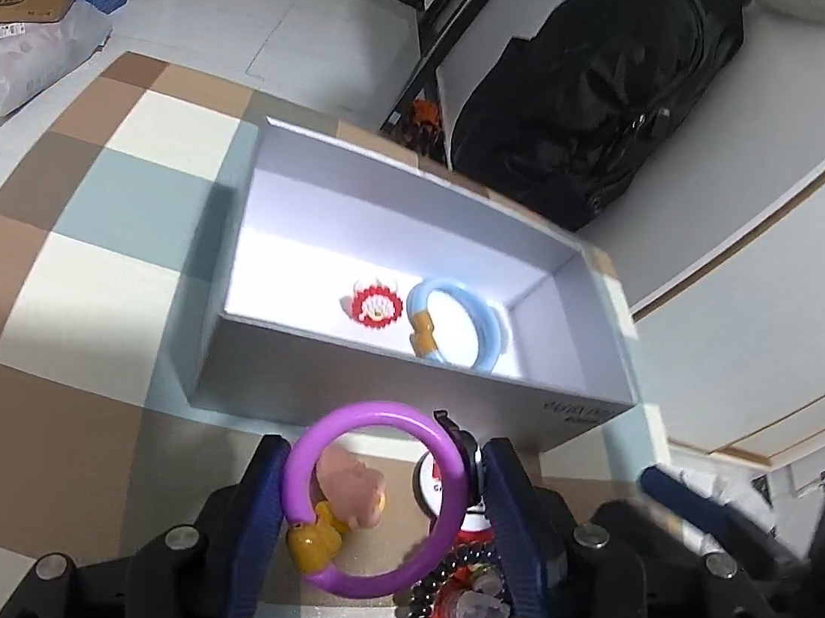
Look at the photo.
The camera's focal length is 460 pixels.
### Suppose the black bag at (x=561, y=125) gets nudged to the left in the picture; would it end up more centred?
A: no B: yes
B: yes

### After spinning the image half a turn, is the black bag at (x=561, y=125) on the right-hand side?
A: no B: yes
A: no

